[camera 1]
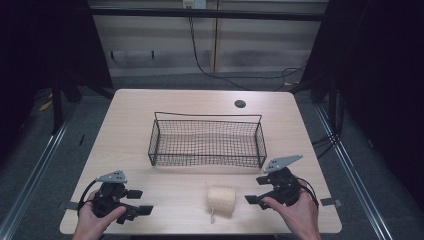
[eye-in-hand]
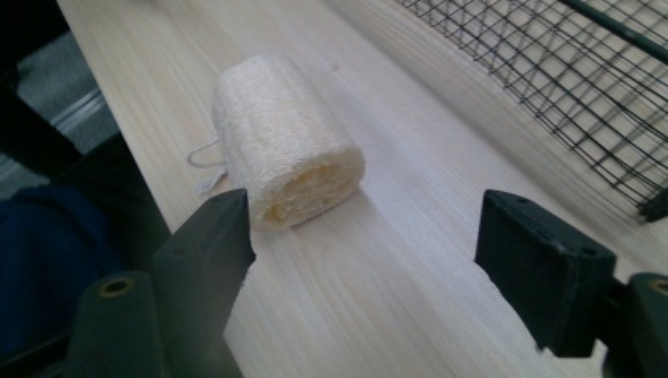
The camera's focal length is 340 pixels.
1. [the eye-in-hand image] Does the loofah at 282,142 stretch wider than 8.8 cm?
No
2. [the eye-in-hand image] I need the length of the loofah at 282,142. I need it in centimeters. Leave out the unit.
9.0
